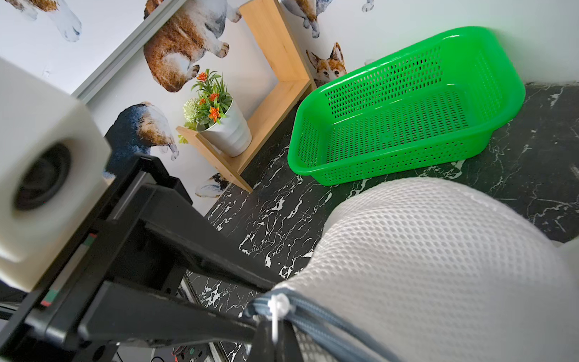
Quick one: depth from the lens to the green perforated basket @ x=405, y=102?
0.584 metres
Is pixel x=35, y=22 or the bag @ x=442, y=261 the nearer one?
The bag @ x=442, y=261
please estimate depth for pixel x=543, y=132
0.405 metres
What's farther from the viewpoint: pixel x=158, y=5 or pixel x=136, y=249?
Pixel x=158, y=5
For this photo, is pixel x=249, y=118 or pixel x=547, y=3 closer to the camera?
Pixel x=547, y=3
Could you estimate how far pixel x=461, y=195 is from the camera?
0.132 metres
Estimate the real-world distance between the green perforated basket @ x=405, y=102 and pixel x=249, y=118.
0.468 metres
